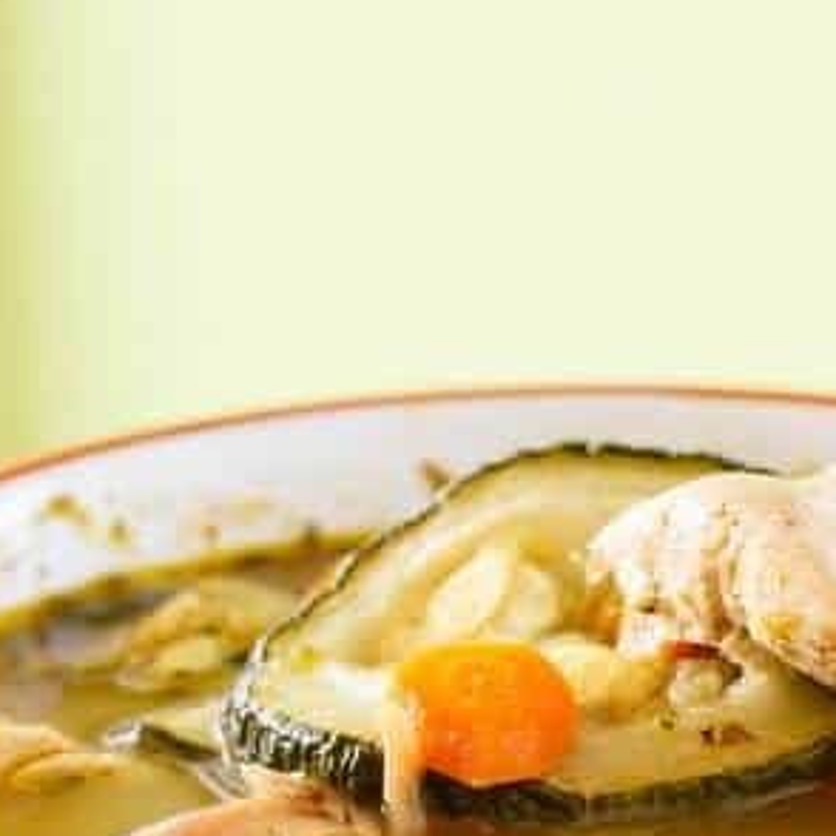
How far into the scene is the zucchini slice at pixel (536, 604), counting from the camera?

approx. 0.510 metres

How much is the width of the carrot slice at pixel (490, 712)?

approx. 0.016 metres

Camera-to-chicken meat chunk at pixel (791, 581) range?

approx. 0.480 metres

